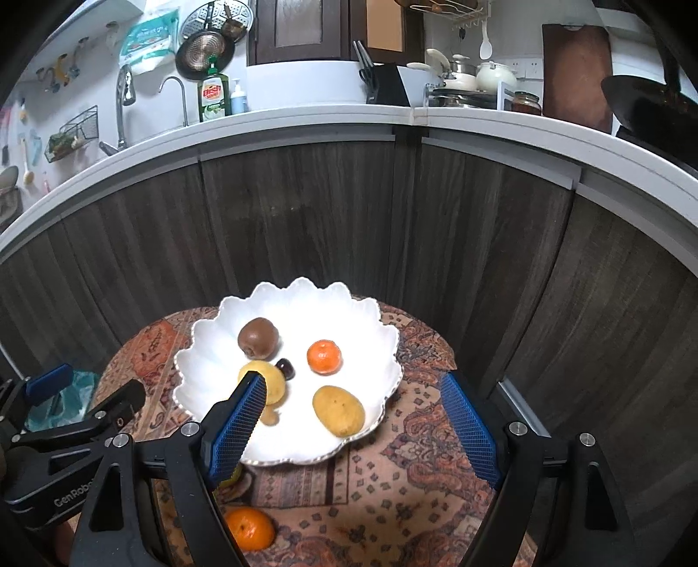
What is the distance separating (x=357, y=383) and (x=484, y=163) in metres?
0.362

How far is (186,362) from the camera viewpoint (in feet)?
0.968

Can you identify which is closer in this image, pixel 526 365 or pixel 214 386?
pixel 214 386

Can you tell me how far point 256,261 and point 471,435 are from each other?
0.565 meters

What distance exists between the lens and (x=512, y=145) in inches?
10.43

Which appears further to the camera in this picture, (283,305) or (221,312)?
(283,305)

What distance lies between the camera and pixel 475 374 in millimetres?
460

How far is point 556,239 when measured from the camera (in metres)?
0.246

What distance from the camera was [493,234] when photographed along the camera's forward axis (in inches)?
13.99

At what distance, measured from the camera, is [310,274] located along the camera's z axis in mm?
625

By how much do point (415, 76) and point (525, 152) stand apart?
0.902 metres

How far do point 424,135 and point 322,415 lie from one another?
0.519 meters

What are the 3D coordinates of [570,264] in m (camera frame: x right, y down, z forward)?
(0.255, -0.041, 0.237)

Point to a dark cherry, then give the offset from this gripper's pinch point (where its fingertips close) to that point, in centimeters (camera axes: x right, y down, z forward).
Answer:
[285, 366], offset (-8.8, 4.9, 20.3)

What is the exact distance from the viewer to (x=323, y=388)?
0.294 meters

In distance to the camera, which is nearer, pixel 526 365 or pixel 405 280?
pixel 526 365

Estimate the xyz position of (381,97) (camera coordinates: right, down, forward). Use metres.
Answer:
(0.106, -0.737, 0.773)

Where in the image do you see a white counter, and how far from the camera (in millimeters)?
[305, 122], 405 millimeters

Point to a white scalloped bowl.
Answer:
(375, 331)

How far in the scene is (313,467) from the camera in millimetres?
251

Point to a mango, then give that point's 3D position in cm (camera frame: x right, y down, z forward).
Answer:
(338, 410), at (-1.5, 11.4, 26.1)
